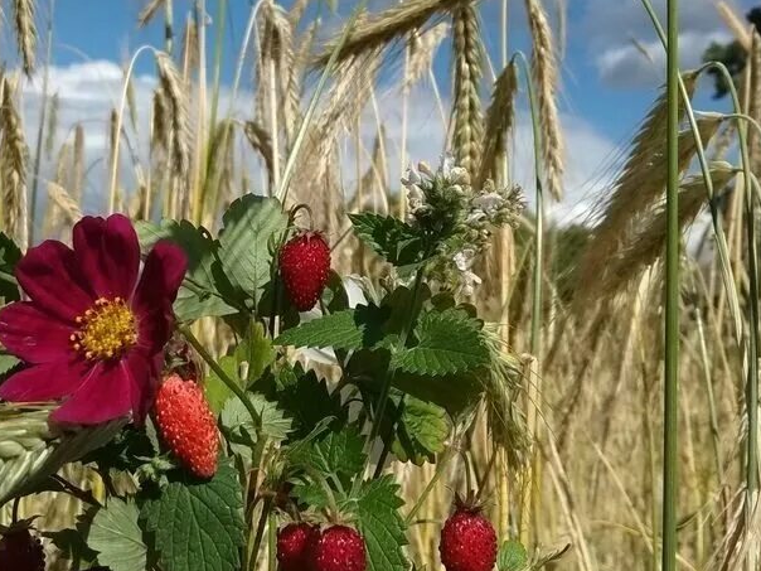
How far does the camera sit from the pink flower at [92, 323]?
12.0 inches
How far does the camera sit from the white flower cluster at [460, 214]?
12.1 inches
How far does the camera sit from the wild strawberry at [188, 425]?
11.6 inches
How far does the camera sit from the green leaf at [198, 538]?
11.6 inches
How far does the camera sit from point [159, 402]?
11.6 inches
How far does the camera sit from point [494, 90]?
22.2 inches
